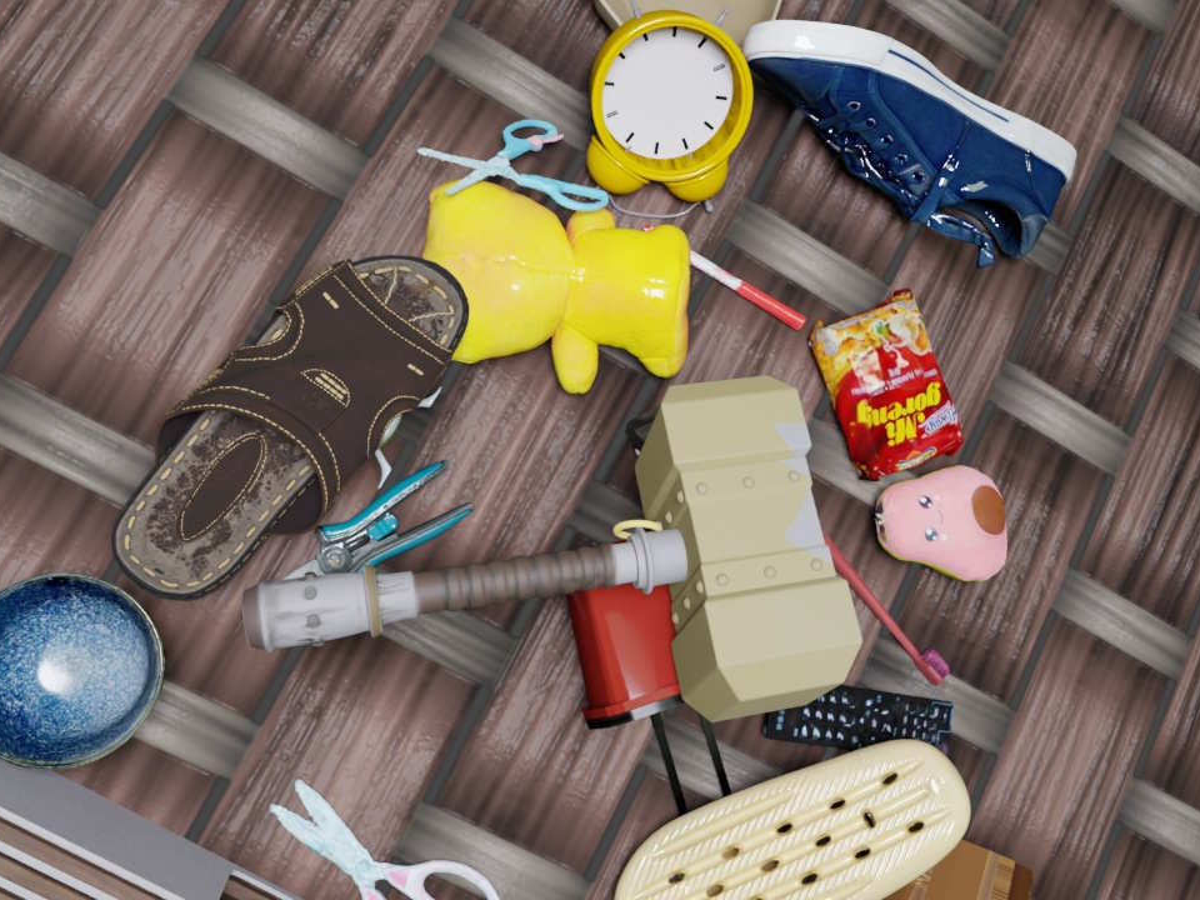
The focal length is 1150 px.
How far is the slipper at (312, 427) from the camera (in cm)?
69.8
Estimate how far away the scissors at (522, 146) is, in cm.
78.8
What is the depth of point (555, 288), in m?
0.747
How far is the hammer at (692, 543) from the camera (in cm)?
66.4
